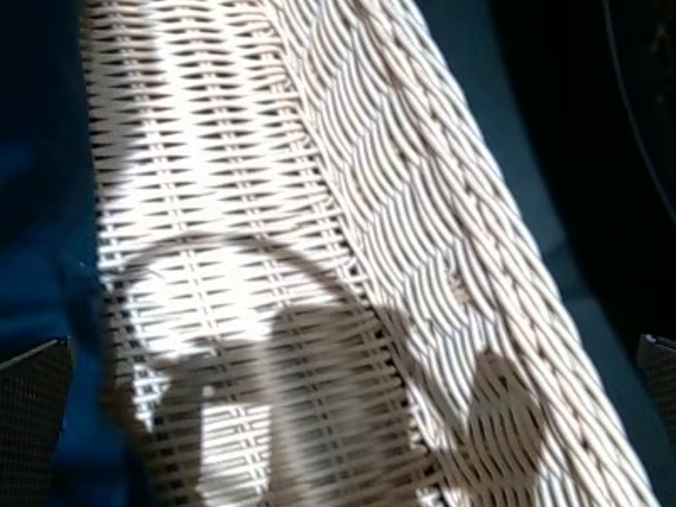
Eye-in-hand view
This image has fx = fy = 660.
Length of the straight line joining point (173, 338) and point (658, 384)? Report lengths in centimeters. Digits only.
16.4
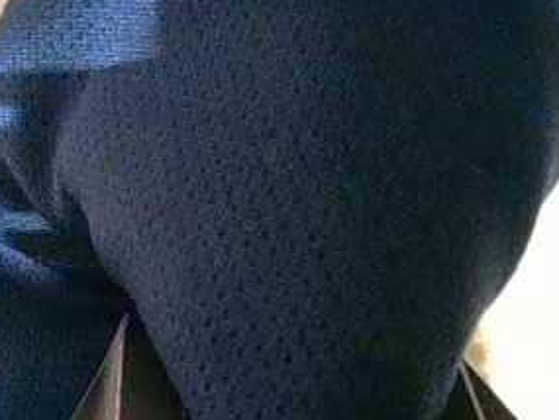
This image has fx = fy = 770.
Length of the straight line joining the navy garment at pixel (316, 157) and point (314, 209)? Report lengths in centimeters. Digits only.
0.6
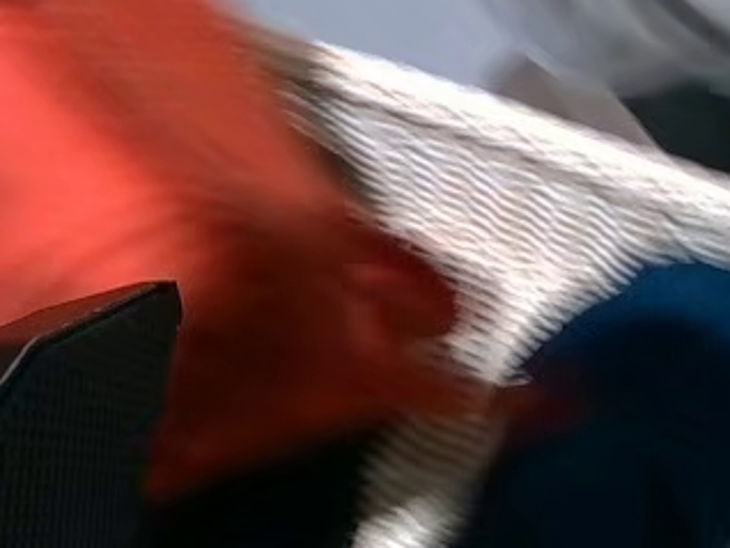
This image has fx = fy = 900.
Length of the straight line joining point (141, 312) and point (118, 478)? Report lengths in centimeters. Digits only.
1.7
